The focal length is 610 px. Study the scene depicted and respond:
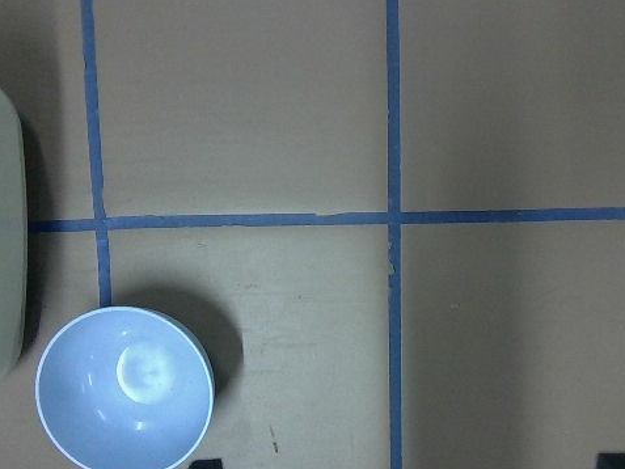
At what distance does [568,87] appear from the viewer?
468mm

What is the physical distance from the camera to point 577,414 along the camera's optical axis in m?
0.489

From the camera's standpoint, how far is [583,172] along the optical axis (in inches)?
18.59

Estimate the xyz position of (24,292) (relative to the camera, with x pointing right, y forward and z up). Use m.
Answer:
(-0.227, 0.497, -0.046)

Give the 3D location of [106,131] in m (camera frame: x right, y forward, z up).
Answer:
(-0.164, 0.503, 0.082)

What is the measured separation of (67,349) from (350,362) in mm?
221

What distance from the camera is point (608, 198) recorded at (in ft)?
1.549

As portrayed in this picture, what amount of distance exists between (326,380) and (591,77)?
323 mm

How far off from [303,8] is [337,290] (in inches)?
8.83

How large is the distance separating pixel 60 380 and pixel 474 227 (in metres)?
0.347

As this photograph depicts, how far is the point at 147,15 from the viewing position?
1.613 feet

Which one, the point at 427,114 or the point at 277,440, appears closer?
the point at 427,114

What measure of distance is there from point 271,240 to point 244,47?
0.503 ft

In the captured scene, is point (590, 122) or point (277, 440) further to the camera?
point (277, 440)

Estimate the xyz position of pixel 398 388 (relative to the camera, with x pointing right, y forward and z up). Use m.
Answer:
(0.072, 0.501, -0.129)

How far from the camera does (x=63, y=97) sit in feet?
1.651

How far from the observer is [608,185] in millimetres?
471

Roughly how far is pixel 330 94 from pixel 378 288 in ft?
0.526

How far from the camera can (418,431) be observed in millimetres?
502

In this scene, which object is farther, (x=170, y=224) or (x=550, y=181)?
(x=170, y=224)

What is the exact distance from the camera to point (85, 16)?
496 millimetres
